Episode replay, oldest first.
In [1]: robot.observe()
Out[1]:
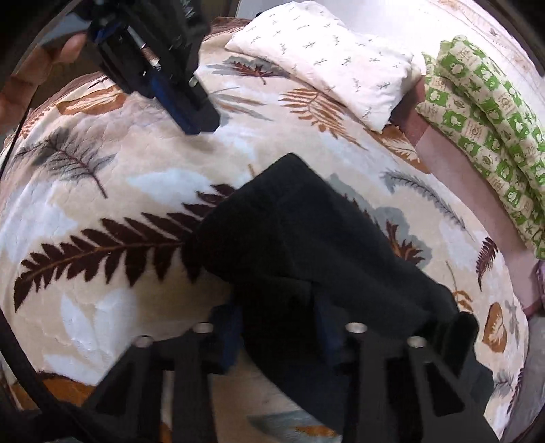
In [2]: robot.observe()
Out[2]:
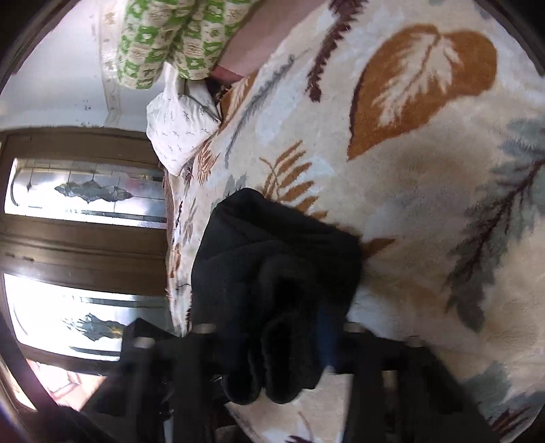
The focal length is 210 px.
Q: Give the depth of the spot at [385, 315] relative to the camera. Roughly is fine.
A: The spot at [385, 315] appears at a camera distance of 0.11 meters.
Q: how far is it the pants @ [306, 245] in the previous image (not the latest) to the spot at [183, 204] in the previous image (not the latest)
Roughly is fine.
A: The spot at [183, 204] in the previous image (not the latest) lies at a distance from the pants @ [306, 245] in the previous image (not the latest) of about 0.09 meters.
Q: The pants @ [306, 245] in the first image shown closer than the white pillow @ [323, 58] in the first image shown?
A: Yes
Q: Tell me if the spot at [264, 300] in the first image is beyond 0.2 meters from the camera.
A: No
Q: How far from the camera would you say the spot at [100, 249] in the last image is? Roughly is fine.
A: In camera coordinates, the spot at [100, 249] in the last image has a depth of 0.87 meters.
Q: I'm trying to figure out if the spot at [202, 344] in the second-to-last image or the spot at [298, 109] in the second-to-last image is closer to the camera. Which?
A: Between the spot at [202, 344] in the second-to-last image and the spot at [298, 109] in the second-to-last image, the lens is nearest to the spot at [202, 344] in the second-to-last image.
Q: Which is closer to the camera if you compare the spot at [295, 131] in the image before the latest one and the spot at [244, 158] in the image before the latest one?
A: Checking the spot at [295, 131] in the image before the latest one against the spot at [244, 158] in the image before the latest one, the one with less depth is the spot at [244, 158] in the image before the latest one.
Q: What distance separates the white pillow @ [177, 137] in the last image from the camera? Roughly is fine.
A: The camera's distance to the white pillow @ [177, 137] in the last image comes out to 0.47 meters.
